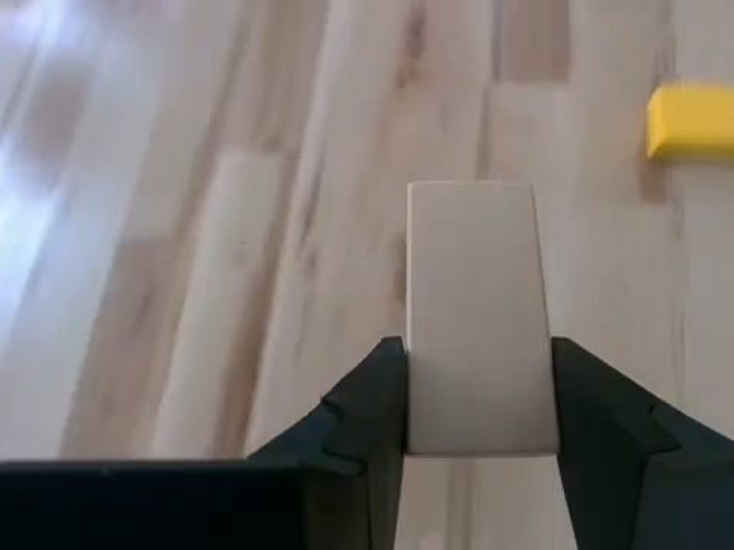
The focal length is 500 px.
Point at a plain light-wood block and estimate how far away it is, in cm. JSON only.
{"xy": [482, 399], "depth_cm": 9.3}
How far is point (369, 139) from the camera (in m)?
0.247
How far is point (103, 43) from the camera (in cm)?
28.7
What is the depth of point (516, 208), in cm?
11.2
